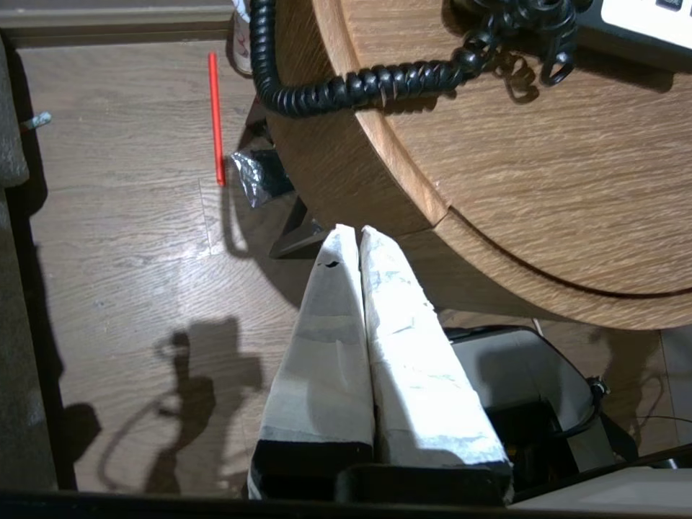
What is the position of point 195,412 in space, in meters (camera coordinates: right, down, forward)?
(-0.259, 0.262, 0.777)

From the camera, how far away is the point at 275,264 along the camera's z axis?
0.836 meters

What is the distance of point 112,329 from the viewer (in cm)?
74.0

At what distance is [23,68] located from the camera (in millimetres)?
720

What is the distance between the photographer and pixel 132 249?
75.7 centimetres

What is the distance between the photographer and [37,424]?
0.566 m

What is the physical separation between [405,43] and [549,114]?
0.300 ft

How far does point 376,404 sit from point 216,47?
87.8 cm

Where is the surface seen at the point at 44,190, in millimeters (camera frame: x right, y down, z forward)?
(-488, -112, 718)

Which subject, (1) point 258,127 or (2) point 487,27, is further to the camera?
(1) point 258,127

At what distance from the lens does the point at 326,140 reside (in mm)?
276

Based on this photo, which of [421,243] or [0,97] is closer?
[421,243]

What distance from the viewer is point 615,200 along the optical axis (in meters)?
0.279

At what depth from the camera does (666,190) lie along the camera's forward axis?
289 mm

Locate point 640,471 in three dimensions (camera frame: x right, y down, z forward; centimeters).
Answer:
(27.1, 19.7, 44.7)

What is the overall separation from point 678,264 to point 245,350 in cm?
66.2

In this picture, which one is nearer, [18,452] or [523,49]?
[523,49]

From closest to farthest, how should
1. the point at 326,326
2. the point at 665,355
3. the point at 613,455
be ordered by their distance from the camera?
the point at 326,326 → the point at 613,455 → the point at 665,355

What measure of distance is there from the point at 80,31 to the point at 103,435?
2.150 feet

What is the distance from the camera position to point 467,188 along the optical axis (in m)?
0.254

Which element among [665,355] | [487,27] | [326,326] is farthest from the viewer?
[665,355]

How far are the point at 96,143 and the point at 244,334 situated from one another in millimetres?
406

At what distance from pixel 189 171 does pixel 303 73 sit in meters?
0.595
